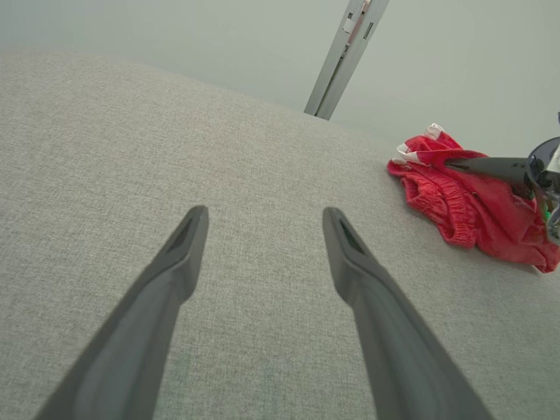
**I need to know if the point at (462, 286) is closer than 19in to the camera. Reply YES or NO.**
YES.

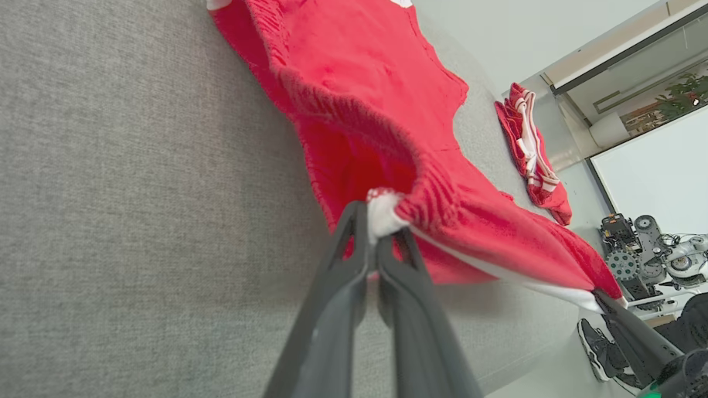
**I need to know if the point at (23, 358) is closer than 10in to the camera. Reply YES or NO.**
YES.

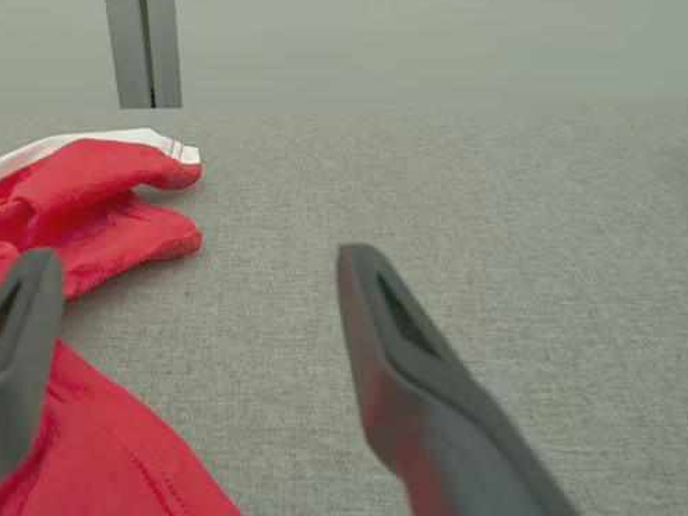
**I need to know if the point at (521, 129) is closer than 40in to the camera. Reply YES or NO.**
YES.

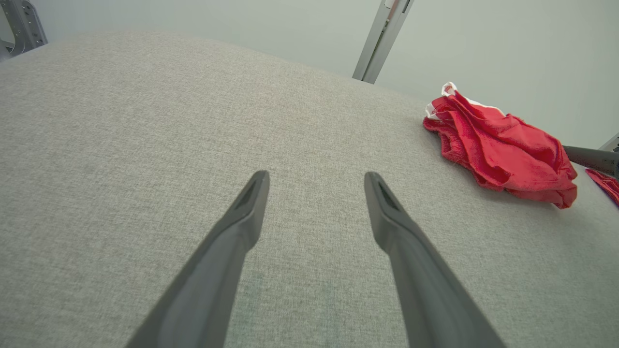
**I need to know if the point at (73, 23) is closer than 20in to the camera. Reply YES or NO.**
NO.

